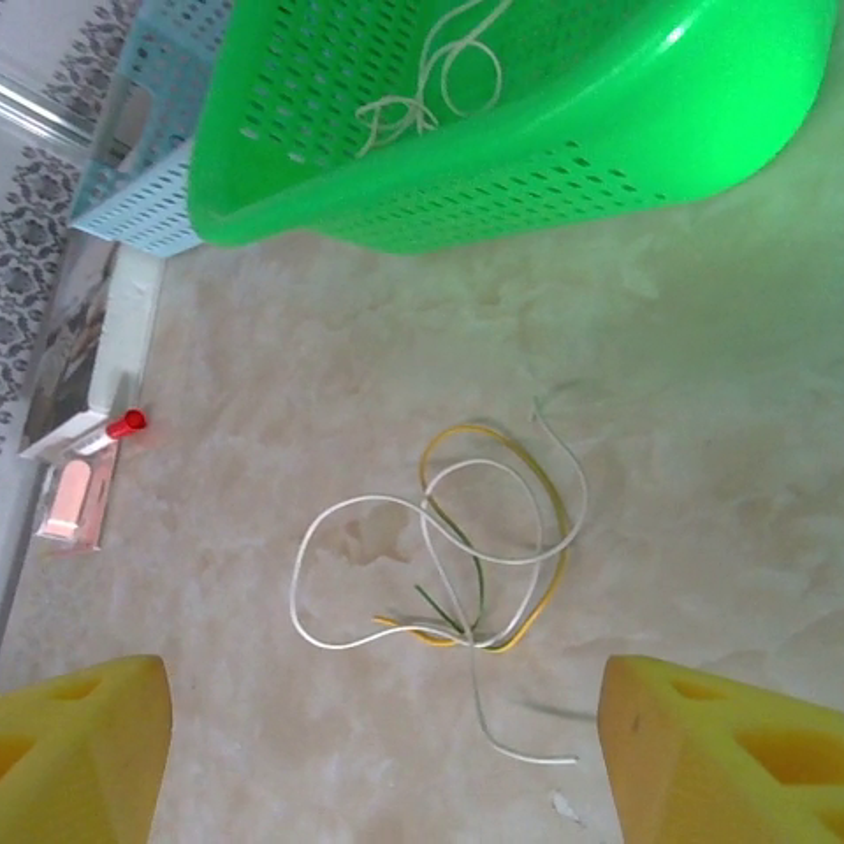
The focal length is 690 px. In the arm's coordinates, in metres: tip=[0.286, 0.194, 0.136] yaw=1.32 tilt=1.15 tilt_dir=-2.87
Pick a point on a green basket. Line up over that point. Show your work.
Green basket: pixel (589, 104)
Going straight down, the gripper lands at: (765, 724)
Error right in the image ≈ 0.030 m, after correcting for the viewing angle (in raw pixels, the point is left of the landing spot)
Error up in the image ≈ 0.114 m
Image right, in the arm's axes = (cos(yaw), sin(yaw)) = (cos(1.32), sin(1.32)) = (0.248, 0.969)
Image up, in the arm's axes = (-sin(yaw), cos(yaw)) = (-0.969, 0.248)
Move = error right × image right + error up × image up = 0.030 × (0.248, 0.969) + 0.114 × (-0.969, 0.248) = (-0.103, 0.057) m
New position = tip + move = (0.286, 0.194) + (-0.103, 0.057) = (0.183, 0.251) m
Distance to move = √((-0.103)² + 0.057²) = 0.118 m
Already lined up (within 0.02 m)? 0.118 ≥ 0.02, so no
